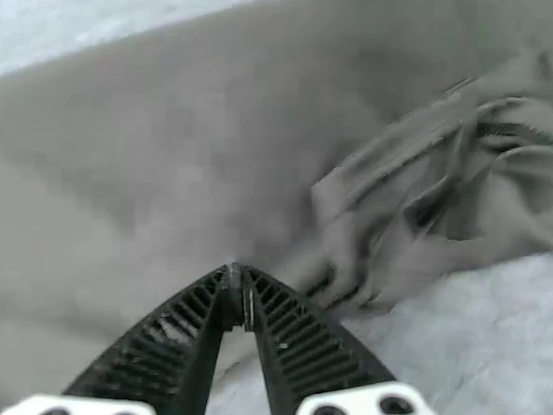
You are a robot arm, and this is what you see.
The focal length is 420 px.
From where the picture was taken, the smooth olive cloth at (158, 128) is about 18.6 cm away.
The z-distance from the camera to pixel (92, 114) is 18.2 cm.
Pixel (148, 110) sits 18.5 cm from the camera.
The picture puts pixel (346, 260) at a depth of 18.8 cm.
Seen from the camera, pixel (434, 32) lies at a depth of 20.4 cm.
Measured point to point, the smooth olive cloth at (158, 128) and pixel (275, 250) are 7.6 cm apart.
